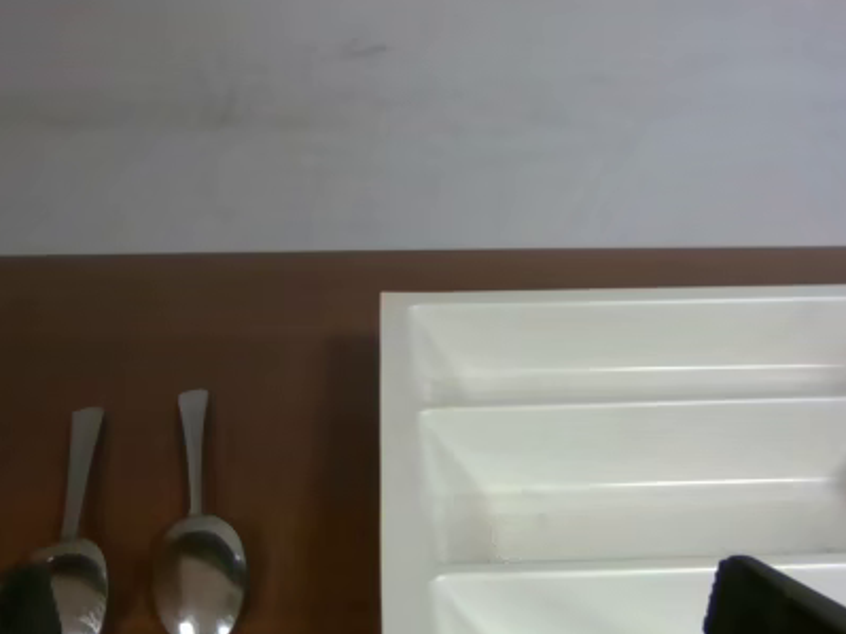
Input: Do you know how far the fingertips are from the spoon at <200, 573>?
Output: 0.226 m.
